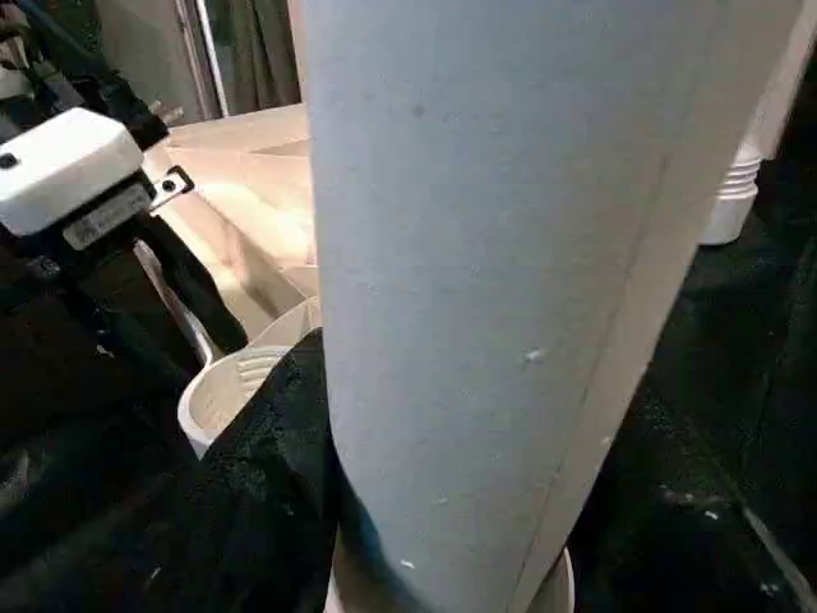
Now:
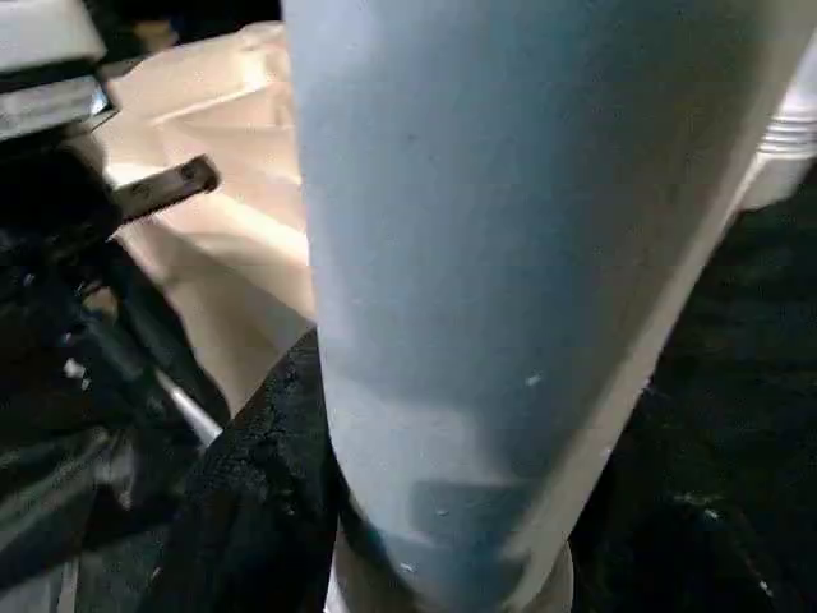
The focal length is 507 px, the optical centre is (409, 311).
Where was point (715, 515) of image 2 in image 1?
on the gripper
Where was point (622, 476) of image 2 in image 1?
on the gripper
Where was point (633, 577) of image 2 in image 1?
on the gripper
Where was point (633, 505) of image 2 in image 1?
on the gripper
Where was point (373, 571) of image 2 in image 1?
on the gripper
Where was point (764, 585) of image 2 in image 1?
on the gripper
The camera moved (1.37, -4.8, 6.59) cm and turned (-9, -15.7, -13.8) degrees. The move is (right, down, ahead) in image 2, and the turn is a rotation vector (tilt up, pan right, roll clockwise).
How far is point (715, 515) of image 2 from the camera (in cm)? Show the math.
In image 1: it moves with the camera, so can't triangulate
Depth by eye ≈ 6.1 cm
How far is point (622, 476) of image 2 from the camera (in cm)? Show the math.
In image 1: it moves with the camera, so can't triangulate
Depth by eye ≈ 6.9 cm
